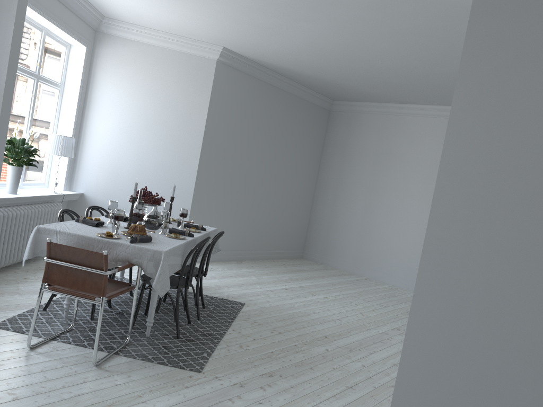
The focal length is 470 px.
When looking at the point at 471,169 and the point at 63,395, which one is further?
the point at 63,395

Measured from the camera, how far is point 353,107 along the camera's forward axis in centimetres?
942

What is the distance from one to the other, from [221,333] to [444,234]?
309cm

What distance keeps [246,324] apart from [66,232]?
6.90 ft

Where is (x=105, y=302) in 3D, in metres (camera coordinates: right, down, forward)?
(-1.67, 1.00, 4.73)

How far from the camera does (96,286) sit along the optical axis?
10.9 ft

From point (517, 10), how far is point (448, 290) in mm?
1051

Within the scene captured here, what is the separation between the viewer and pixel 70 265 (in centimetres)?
330

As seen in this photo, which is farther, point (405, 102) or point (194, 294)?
point (405, 102)

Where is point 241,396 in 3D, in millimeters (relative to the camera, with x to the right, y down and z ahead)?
(-212, 1346, 3275)

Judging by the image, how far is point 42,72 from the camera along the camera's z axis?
605cm

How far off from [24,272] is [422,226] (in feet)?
20.9

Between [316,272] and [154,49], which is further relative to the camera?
[316,272]

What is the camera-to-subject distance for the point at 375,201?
357 inches

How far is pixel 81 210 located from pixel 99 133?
116cm

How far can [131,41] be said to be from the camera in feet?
22.4

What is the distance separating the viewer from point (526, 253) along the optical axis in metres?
1.63

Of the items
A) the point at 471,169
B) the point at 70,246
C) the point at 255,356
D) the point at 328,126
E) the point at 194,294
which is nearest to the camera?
the point at 471,169

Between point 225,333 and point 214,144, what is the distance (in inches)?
145

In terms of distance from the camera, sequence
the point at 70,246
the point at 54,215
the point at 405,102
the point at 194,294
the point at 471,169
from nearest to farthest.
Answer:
the point at 471,169, the point at 70,246, the point at 194,294, the point at 54,215, the point at 405,102

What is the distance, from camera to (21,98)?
224 inches

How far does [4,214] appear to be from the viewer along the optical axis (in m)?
4.88

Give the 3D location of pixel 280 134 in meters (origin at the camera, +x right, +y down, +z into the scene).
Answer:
(0.17, -1.28, 8.69)
